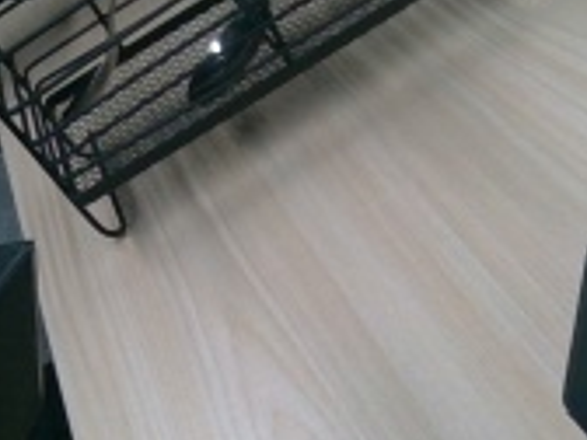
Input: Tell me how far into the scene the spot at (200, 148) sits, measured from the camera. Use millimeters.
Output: 328 millimeters
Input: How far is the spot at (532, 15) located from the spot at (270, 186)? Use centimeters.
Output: 12.0 centimeters
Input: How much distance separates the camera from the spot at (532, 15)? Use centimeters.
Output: 30.0 centimeters
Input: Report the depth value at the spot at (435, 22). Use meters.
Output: 0.321 meters
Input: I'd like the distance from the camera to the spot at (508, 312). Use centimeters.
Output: 22.6 centimeters
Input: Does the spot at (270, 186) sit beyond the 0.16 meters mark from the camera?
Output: yes
